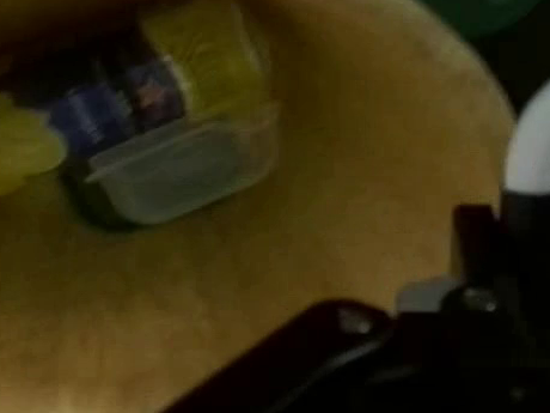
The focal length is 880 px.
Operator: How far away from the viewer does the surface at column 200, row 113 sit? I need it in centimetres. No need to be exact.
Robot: 42 cm.
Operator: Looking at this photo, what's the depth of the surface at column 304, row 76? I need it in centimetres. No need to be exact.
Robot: 44 cm.
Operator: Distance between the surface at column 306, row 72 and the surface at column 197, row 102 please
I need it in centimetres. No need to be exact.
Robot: 6 cm.
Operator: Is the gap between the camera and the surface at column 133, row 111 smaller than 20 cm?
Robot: No.
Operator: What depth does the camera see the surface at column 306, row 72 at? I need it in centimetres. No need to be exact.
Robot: 43 cm.
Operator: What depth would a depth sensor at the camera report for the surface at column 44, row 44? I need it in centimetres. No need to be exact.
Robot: 41 cm.
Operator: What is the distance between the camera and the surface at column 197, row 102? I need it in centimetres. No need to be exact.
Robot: 42 cm.
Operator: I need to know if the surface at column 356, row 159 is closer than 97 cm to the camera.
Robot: Yes.
